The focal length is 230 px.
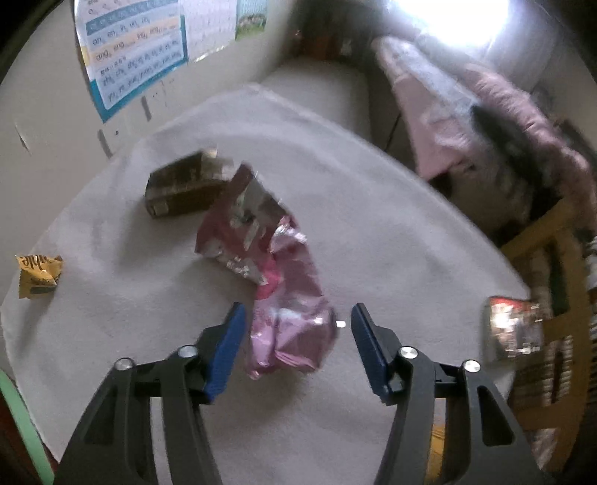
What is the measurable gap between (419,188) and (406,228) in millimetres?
70

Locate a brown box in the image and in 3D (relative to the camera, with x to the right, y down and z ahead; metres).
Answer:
(183, 190), at (-0.094, -0.049, 0.167)

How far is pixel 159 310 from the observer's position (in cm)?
14.5

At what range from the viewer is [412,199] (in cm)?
22.8

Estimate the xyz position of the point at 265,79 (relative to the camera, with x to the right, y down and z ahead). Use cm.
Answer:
(-22.6, -113.6, 120.7)

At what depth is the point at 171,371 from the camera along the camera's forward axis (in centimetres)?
6.2

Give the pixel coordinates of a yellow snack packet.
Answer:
(37, 276)

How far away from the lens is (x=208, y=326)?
0.15m

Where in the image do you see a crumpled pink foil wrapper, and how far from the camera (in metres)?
[287, 299], 0.130 metres

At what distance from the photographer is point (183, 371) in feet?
0.21

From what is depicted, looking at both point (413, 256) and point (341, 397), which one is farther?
point (413, 256)

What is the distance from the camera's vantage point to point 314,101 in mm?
1123

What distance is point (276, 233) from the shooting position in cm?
14.6

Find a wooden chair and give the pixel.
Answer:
[552,317]

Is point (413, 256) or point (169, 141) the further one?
point (169, 141)

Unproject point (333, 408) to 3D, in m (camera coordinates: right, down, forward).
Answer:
(0.024, 0.110, 0.132)

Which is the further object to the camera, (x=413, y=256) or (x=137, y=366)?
(x=413, y=256)

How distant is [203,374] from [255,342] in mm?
45

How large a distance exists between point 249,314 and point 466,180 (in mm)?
393

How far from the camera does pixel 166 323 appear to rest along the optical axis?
14.2cm

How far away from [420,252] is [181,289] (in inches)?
8.26
